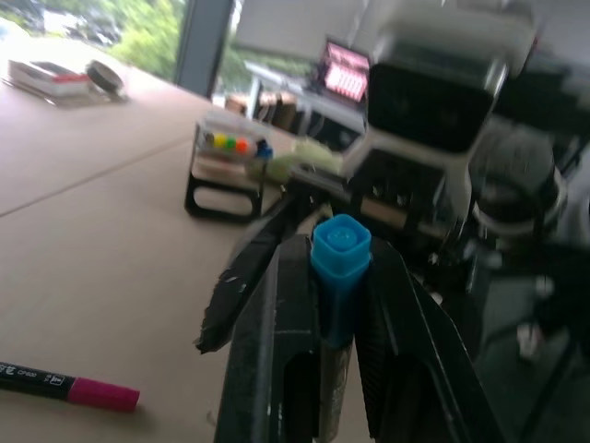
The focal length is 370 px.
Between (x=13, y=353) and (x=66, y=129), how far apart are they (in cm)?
30.4

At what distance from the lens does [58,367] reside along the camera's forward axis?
7.25 inches

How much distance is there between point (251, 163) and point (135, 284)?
0.560 ft

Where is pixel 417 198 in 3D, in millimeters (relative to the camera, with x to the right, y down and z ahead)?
(49, -10, 146)

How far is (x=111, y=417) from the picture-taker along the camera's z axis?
0.17 meters

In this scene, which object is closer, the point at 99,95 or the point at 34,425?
the point at 34,425

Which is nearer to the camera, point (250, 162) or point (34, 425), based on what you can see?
point (34, 425)

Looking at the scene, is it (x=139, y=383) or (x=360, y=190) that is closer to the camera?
(x=360, y=190)

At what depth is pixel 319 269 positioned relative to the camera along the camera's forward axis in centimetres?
7.6

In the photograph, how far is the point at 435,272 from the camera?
146 millimetres

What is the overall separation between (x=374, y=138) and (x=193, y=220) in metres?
0.23

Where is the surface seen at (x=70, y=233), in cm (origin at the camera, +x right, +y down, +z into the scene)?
(-16.9, 0.7, 27.1)

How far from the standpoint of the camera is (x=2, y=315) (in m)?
0.20

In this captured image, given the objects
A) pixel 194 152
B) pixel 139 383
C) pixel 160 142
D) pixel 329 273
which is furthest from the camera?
pixel 160 142

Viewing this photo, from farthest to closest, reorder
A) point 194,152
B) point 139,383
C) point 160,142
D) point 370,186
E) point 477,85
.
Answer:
point 160,142 > point 194,152 > point 139,383 > point 370,186 > point 477,85

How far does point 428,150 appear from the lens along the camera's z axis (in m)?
0.15

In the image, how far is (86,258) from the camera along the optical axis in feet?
0.84

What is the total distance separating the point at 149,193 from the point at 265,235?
0.26 metres

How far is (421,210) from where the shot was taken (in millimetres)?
145

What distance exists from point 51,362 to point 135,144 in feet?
1.02

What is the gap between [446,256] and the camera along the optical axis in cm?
14.6

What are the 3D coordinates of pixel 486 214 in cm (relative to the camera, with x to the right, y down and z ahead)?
(15.7, -0.8, 29.6)
